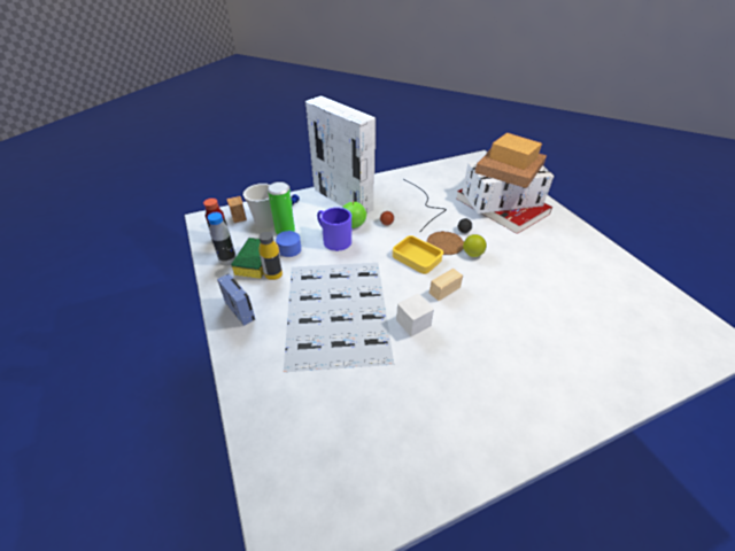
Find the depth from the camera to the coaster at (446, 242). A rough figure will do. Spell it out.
One hundred four centimetres.
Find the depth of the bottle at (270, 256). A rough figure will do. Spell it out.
Eighty-nine centimetres.
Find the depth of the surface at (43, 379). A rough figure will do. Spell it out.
One hundred forty-four centimetres.
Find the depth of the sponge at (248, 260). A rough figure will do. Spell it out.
Ninety-four centimetres.
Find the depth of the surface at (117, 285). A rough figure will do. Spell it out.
One hundred seventy-nine centimetres.
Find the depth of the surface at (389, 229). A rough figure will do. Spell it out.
One hundred nine centimetres.
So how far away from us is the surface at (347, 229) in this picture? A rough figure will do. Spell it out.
Ninety-nine centimetres.
